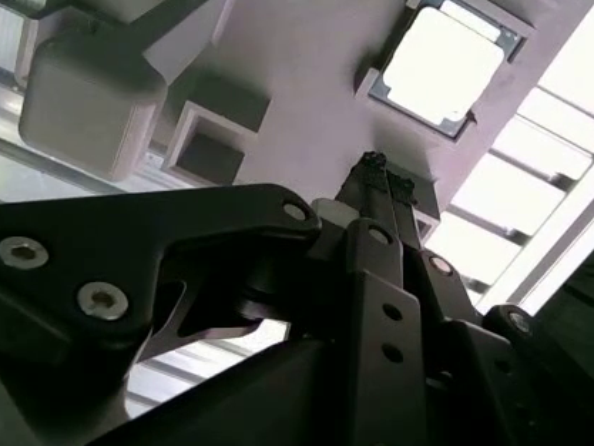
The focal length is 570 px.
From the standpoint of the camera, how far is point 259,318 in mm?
111

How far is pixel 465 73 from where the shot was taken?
9.68 inches

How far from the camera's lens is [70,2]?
265 millimetres

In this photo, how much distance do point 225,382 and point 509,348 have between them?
0.052m

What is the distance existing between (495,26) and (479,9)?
1.1 centimetres

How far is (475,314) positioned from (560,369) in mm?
19

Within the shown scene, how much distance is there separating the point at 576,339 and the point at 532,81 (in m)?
1.321

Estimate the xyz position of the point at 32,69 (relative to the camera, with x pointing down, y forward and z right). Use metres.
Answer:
(-0.036, 0.136, -0.062)

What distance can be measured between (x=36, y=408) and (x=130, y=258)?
0.023 m

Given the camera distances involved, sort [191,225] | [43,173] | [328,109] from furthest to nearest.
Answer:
[43,173] > [328,109] > [191,225]

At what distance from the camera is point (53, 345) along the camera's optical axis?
6.8 cm

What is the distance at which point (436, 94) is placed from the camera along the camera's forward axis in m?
0.253

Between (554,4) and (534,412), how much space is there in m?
0.215

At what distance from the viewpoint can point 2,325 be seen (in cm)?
7.0

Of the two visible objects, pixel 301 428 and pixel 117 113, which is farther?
pixel 117 113

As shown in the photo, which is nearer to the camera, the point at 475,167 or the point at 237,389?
the point at 237,389

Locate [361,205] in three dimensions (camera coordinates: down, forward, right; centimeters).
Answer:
(-0.4, 14.3, 1.6)

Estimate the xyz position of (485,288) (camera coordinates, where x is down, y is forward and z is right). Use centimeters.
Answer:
(4.0, 33.5, 11.4)

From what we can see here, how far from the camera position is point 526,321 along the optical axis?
116mm

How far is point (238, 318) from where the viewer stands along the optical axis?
0.109 m

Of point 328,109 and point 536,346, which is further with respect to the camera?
point 328,109

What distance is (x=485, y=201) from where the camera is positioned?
0.304 meters

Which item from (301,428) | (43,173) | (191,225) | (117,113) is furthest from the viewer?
(43,173)
